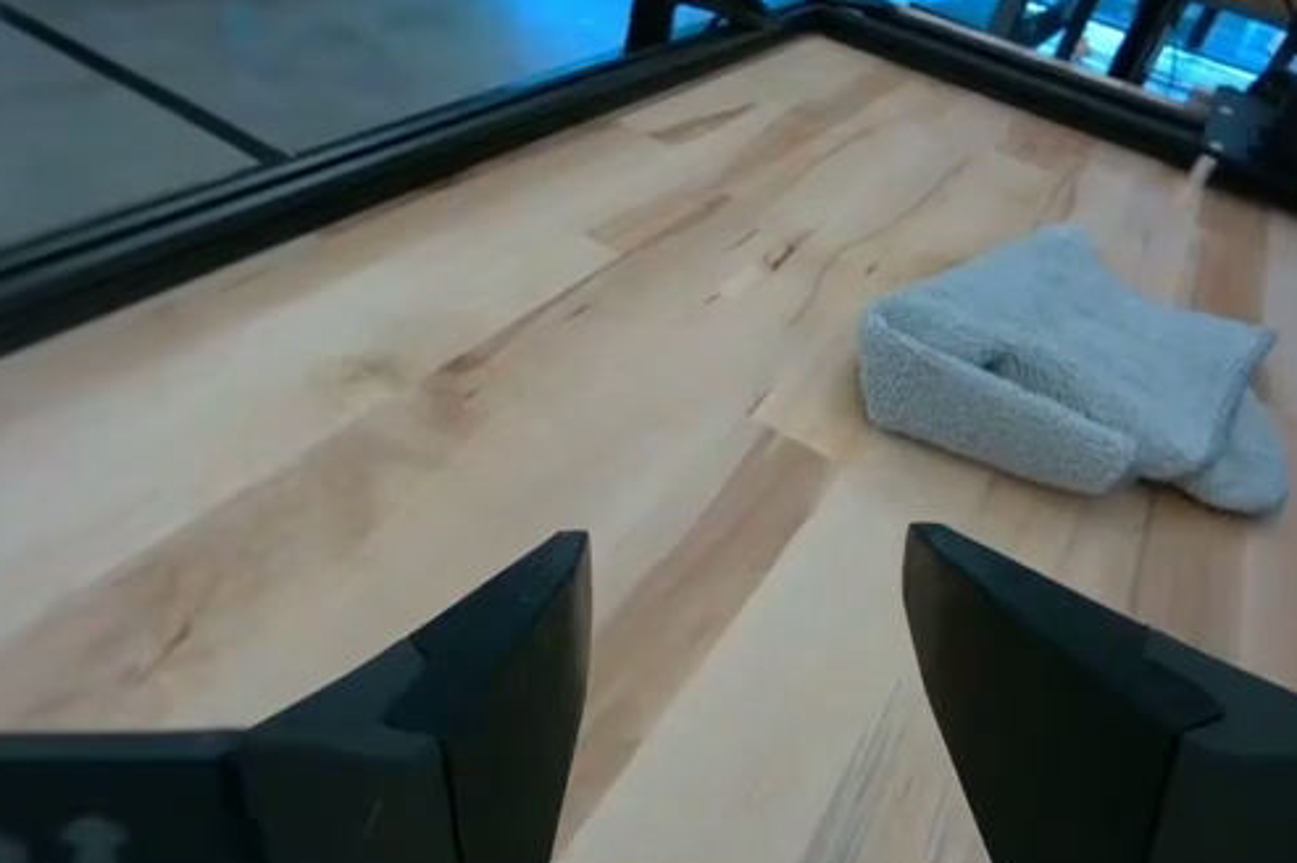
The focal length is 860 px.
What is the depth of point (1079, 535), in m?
0.287
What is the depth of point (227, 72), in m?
2.079
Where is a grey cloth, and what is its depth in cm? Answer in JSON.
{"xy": [1064, 380], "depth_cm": 29.9}
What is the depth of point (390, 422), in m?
0.268
